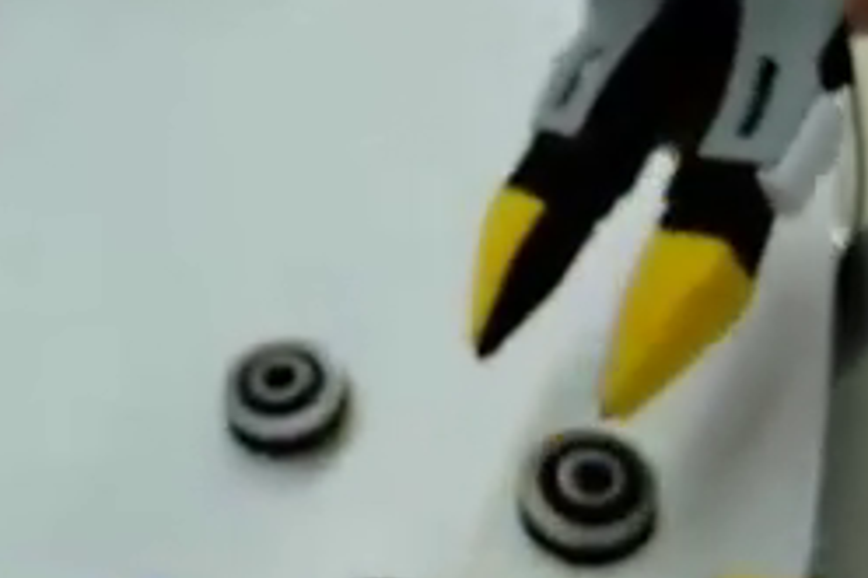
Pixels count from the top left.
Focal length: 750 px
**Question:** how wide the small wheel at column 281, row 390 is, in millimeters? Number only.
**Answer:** 41

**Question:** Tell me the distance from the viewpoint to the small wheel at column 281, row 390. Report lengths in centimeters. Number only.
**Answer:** 24.4

